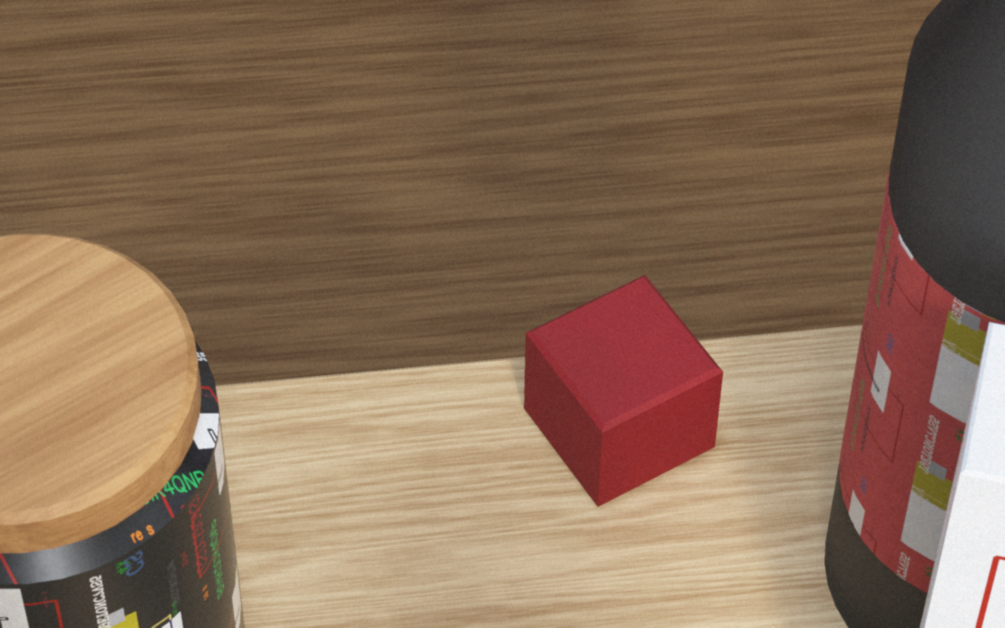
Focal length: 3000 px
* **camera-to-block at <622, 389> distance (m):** 0.761
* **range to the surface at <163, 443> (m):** 0.642
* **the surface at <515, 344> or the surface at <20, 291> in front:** surface at <20, 291>
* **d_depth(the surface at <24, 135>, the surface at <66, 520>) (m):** 1.099
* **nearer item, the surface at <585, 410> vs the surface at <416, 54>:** surface at <585, 410>
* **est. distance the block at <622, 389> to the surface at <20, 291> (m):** 0.169
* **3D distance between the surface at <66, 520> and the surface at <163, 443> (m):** 0.027
